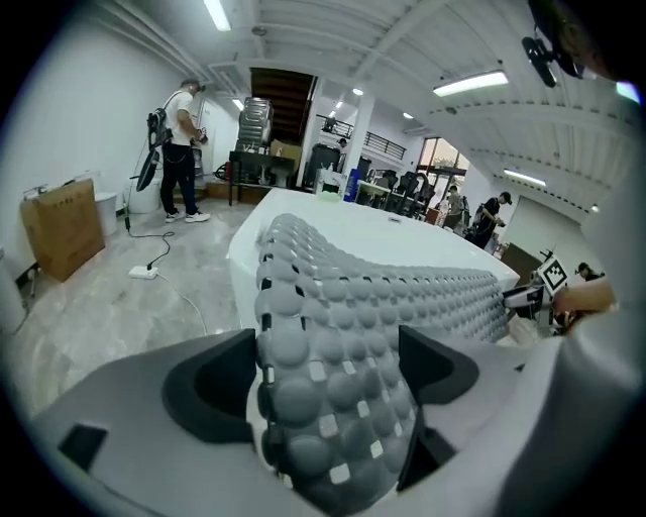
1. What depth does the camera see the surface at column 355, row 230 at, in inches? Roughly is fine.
The camera is 33 inches from the surface at column 355, row 230.
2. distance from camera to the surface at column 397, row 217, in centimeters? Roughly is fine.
The camera is 91 centimeters from the surface at column 397, row 217.
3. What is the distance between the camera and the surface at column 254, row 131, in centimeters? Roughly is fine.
218 centimeters.
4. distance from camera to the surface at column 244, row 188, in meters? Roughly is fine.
Looks like 2.39 meters.
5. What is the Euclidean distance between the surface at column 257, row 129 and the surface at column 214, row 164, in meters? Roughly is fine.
Estimated: 2.66 meters.
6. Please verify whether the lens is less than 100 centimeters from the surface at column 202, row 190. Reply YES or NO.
NO
